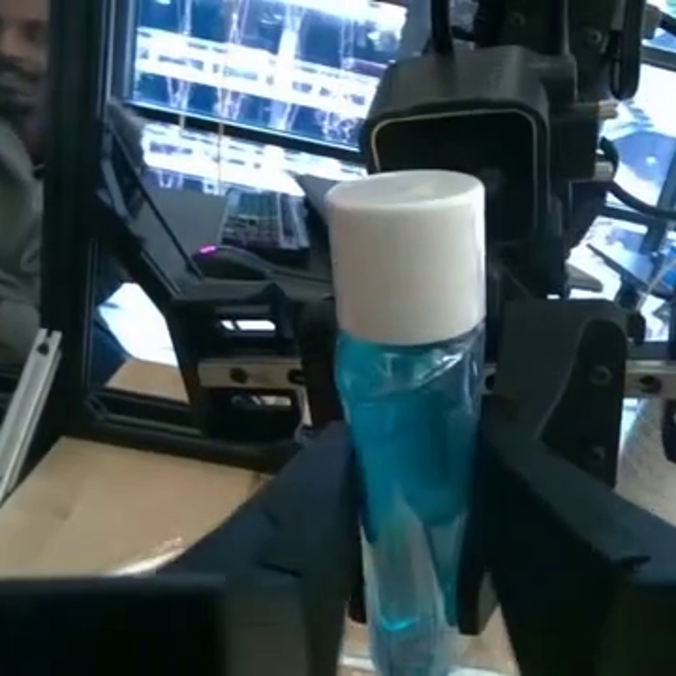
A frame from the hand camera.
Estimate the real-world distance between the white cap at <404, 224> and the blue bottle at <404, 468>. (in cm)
My estimate is 3.7 cm.

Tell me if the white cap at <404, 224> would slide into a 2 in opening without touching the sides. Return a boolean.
true

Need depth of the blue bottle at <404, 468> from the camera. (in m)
Approximately 0.093 m.

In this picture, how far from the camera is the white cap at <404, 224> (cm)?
Maybe 8.0 cm.

